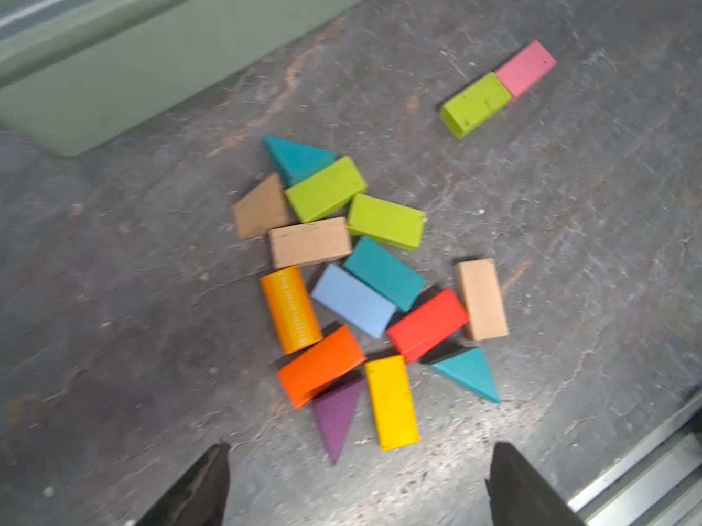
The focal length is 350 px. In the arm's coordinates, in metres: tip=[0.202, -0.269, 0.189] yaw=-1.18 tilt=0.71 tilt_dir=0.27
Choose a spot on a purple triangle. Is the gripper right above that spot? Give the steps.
Purple triangle: at (337, 417)
Spot straight below the gripper: (335, 405)
Gap right in the image ~ 0.001 m
Gap up in the image ~ -0.008 m
Image right, in the arm's axes = (cos(yaw), sin(yaw)) = (cos(-1.18), sin(-1.18)) = (0.381, -0.925)
Image up, in the arm's axes = (-sin(yaw), cos(yaw)) = (0.925, 0.381)
Move = gap right * image right + gap up * image up = 0.001 * (0.381, -0.925) + (-0.008) * (0.925, 0.381) = (-0.007, -0.004) m
New position = tip + move = (0.202, -0.269) + (-0.007, -0.004) = (0.195, -0.273) m
Length of the move = sqrt((-0.007)**2 + (-0.004)**2) = 0.008 m
Lined up (within 0.02 m)? 0.008 < 0.02, so yes
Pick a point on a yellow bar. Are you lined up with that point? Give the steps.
Yellow bar: at (391, 403)
Spot straight below the gripper: (335, 405)
Gap right in the image ~ 0.042 m
Gap up in the image ~ -0.001 m
Image right, in the arm's axes = (cos(yaw), sin(yaw)) = (cos(-1.18), sin(-1.18)) = (0.381, -0.925)
Image up, in the arm's axes = (-sin(yaw), cos(yaw)) = (0.925, 0.381)
Move = gap right * image right + gap up * image up = 0.042 * (0.381, -0.925) + (-0.001) * (0.925, 0.381) = (0.015, -0.039) m
New position = tip + move = (0.202, -0.269) + (0.015, -0.039) = (0.217, -0.308) m
Length of the move = sqrt(0.015**2 + (-0.039)**2) = 0.042 m
Lined up (within 0.02 m)? 0.042 >= 0.02, so no
